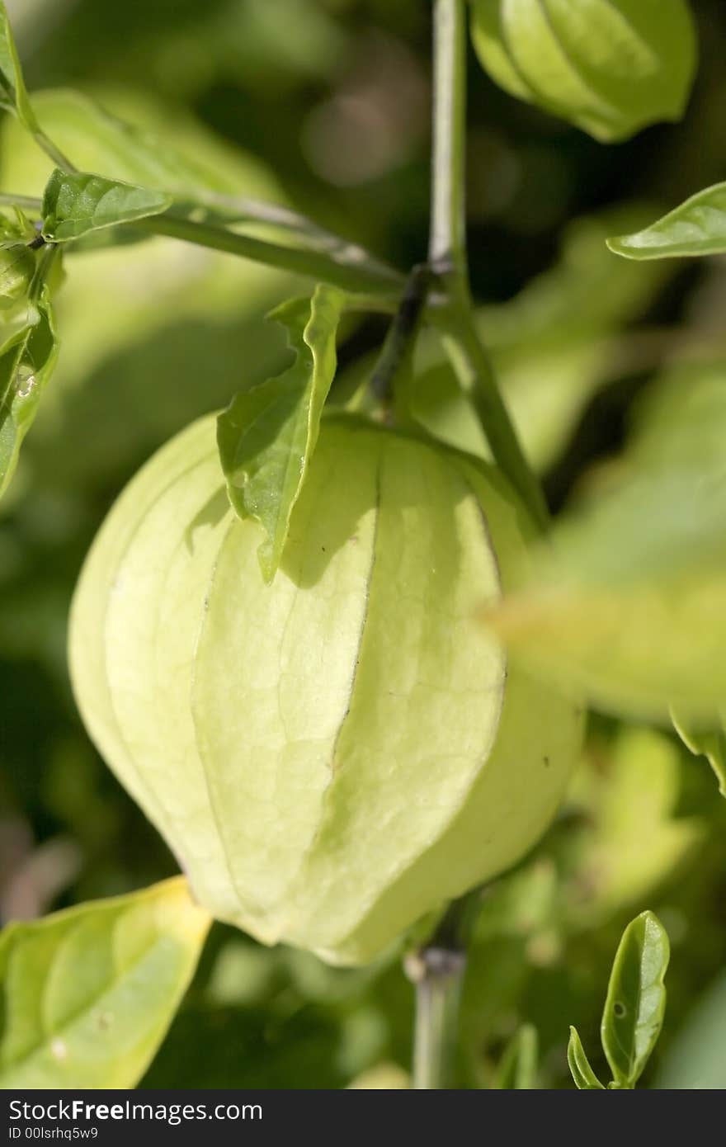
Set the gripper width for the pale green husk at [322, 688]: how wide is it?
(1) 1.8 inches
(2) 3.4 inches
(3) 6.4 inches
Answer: (1) 1.8 inches
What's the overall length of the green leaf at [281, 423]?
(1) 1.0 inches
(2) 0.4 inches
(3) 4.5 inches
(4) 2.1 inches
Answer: (1) 1.0 inches
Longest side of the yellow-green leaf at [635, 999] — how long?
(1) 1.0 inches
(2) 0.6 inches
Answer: (2) 0.6 inches
